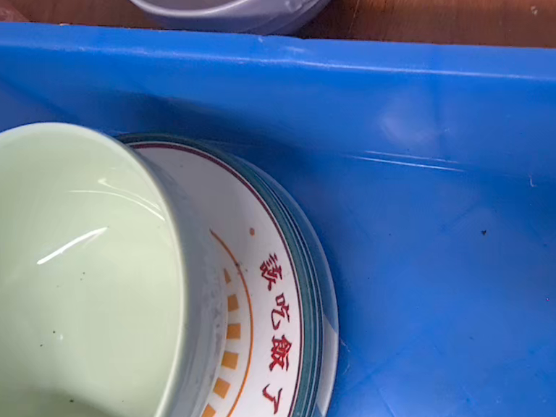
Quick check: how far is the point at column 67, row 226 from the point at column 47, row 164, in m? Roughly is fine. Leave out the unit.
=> 0.04
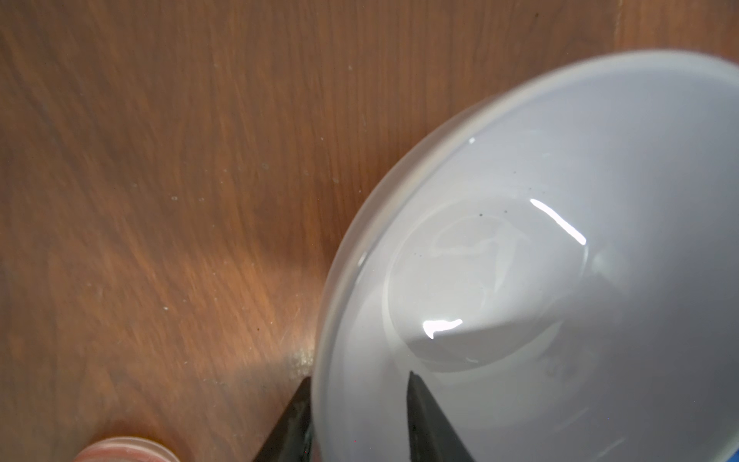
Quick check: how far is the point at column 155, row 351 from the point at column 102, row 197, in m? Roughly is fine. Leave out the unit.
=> 0.07
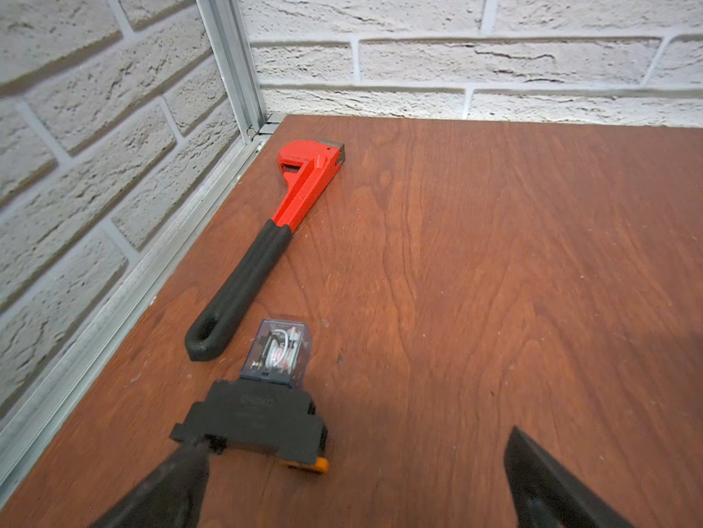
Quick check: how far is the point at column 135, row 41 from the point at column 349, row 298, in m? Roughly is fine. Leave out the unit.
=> 0.29
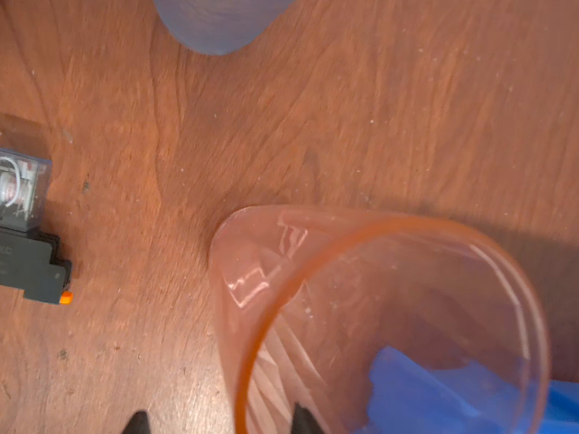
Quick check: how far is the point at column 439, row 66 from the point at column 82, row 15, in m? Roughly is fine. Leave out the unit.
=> 0.21
